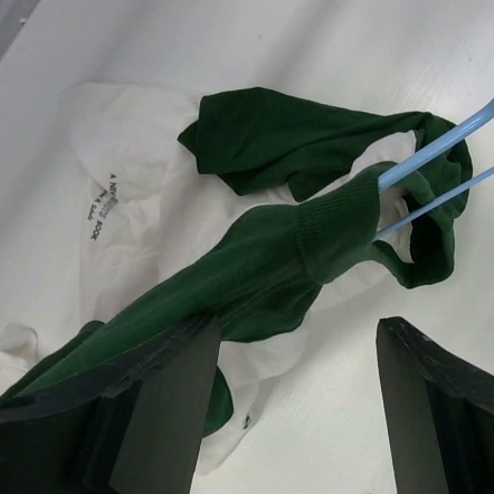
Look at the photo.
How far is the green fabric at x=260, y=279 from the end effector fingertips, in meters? It measures 0.022 meters.
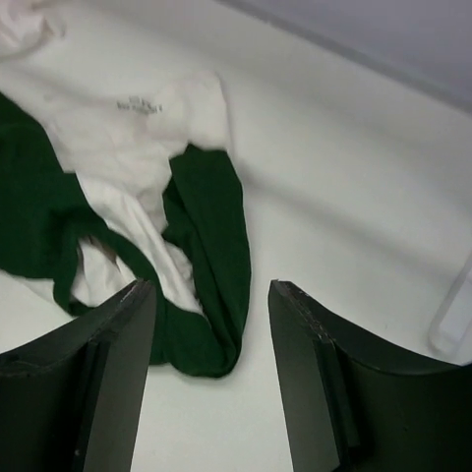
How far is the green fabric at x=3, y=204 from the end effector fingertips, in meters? It measures 0.411 meters.
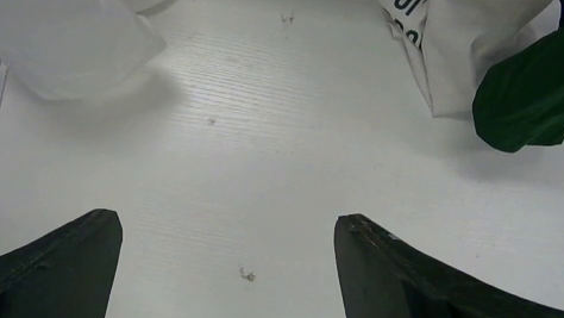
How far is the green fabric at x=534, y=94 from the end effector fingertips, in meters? It measures 0.304 meters.
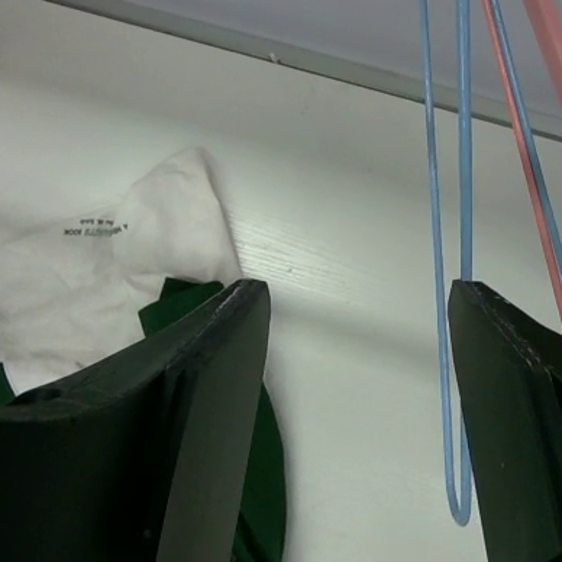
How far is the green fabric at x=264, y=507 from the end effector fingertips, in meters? It measures 0.385 meters.
